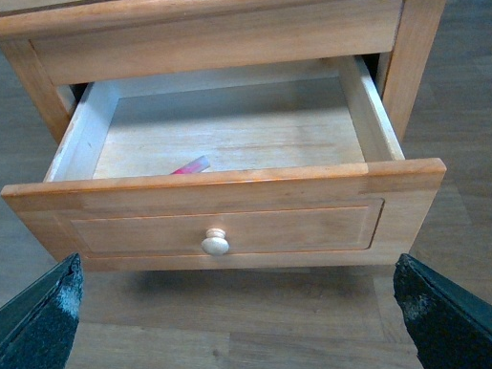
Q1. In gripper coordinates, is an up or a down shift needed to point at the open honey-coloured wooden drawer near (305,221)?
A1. down

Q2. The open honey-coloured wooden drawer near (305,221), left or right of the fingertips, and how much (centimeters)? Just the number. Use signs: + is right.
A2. 8.3

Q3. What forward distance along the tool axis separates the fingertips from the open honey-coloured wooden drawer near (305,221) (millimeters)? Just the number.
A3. 193

